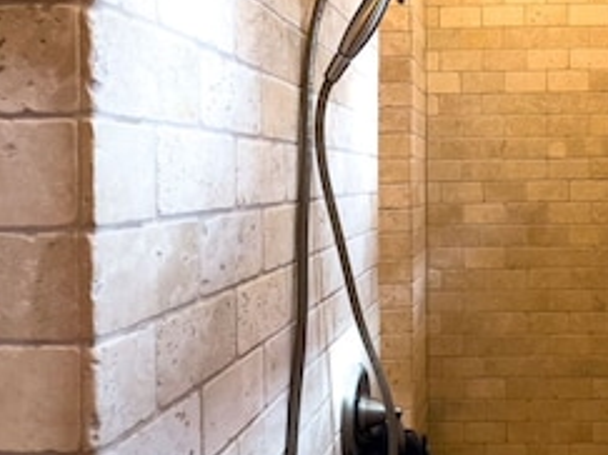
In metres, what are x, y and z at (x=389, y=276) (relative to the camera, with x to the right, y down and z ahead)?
(0.32, 0.17, 2.69)

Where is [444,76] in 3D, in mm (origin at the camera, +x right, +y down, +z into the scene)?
(598, -639, 3102)

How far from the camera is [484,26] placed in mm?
3045

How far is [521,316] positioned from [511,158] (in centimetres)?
67

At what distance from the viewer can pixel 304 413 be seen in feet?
4.55

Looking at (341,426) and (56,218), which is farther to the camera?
(341,426)

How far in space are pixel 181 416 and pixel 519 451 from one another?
8.35 feet

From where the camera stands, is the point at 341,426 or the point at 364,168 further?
the point at 364,168

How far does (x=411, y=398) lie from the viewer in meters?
2.75

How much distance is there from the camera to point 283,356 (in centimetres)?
127

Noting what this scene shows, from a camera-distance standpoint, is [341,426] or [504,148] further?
[504,148]

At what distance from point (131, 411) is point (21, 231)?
19 centimetres

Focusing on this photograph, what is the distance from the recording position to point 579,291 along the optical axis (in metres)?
3.01

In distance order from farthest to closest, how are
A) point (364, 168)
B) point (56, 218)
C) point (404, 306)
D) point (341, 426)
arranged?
1. point (404, 306)
2. point (364, 168)
3. point (341, 426)
4. point (56, 218)

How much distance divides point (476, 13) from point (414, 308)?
1266mm

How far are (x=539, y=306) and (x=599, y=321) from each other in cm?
26

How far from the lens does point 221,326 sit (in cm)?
99

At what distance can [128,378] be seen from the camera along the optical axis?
2.46 ft

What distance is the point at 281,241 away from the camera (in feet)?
4.12

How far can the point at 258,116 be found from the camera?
1142 mm

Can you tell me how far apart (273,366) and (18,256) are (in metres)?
0.59

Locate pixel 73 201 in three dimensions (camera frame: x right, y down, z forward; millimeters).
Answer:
(-182, -23, 690)

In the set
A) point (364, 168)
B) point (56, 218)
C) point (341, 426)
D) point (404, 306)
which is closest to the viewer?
point (56, 218)
